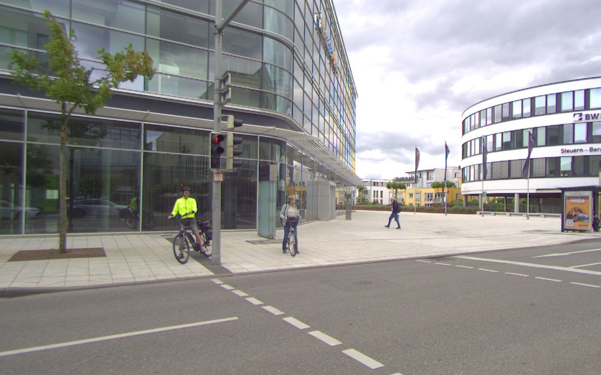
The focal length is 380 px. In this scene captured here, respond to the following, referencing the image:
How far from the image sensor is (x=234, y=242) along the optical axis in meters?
12.7

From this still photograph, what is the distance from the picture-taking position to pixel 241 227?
16.7m

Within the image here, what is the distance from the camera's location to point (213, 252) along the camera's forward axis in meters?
9.39

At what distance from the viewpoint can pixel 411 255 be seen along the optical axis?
1112cm

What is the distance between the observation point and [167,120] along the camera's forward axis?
1484 cm

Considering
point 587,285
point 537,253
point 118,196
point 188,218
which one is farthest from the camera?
point 118,196

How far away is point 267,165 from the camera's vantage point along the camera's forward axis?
14.5 meters

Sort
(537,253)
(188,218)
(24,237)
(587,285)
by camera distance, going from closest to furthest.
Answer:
(587,285) < (188,218) < (537,253) < (24,237)

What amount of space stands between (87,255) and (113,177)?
5485mm

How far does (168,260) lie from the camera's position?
935cm

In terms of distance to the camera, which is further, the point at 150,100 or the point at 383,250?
the point at 150,100

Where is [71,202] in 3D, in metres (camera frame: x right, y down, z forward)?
(-8.08, 0.52, 13.67)

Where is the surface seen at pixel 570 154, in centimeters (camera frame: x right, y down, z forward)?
(3391, -399, 4699)

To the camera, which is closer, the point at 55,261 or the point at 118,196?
the point at 55,261

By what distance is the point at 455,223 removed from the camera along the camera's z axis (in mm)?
26384

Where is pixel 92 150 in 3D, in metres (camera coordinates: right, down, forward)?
(-7.48, -1.27, 13.96)

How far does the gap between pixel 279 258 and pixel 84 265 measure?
4487 mm

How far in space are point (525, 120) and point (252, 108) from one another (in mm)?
42819

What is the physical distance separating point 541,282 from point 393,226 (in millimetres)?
14707

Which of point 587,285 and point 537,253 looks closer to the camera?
point 587,285

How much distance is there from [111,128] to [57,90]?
5.48 meters

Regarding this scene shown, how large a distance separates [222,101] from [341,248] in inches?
222

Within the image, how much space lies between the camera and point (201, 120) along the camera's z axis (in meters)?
14.7
